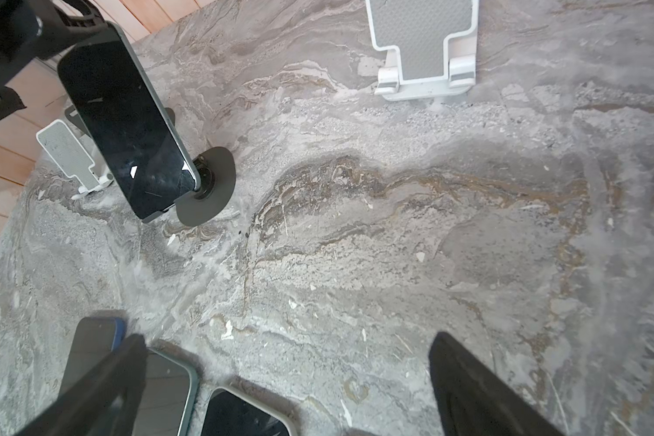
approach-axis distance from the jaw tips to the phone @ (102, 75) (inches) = 7.5
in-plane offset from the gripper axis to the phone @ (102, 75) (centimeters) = left: 14.8; up: 5.3
